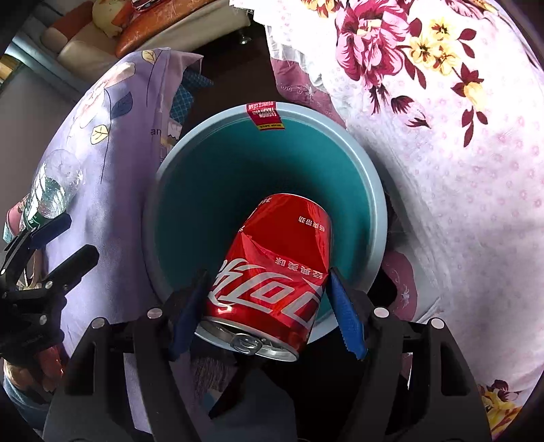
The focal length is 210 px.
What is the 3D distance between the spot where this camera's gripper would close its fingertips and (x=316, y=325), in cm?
5.9

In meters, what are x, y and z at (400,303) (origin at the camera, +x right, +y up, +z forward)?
(0.249, -0.160, 0.316)

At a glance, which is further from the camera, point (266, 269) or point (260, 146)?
point (260, 146)

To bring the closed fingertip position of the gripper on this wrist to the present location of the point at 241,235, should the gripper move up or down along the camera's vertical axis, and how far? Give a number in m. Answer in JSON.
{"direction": "up", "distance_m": 0.028}

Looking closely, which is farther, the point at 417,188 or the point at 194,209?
the point at 194,209

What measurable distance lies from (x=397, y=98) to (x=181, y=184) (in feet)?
0.771

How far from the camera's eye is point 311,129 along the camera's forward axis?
0.602 feet

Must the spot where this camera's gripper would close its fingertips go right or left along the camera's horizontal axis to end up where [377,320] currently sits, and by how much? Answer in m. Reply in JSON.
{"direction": "right", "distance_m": 0.041}

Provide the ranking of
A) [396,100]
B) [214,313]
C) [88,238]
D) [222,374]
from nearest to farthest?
[214,313]
[396,100]
[88,238]
[222,374]

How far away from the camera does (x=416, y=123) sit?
4.91 inches

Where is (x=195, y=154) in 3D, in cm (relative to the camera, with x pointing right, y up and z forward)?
(-8.1, 7.2, 21.5)

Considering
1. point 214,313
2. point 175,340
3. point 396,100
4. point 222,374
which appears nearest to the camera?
point 175,340

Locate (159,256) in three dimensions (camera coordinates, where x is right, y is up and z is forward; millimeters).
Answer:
(-114, -38, 194)

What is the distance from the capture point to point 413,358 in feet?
0.180

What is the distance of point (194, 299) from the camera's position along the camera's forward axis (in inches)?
3.36

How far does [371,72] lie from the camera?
139 millimetres

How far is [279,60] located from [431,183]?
0.399 meters

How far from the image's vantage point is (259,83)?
0.772 metres

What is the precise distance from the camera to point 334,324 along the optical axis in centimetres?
13.7

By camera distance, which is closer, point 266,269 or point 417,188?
point 266,269

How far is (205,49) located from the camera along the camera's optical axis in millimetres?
802

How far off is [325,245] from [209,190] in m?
0.181

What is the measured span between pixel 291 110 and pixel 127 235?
0.638 ft

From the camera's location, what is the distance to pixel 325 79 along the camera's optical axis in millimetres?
234

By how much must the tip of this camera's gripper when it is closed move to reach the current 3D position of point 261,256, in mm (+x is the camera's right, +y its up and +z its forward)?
(-5, 18, -26)

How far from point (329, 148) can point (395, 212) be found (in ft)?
0.381

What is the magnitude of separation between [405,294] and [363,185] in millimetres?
272
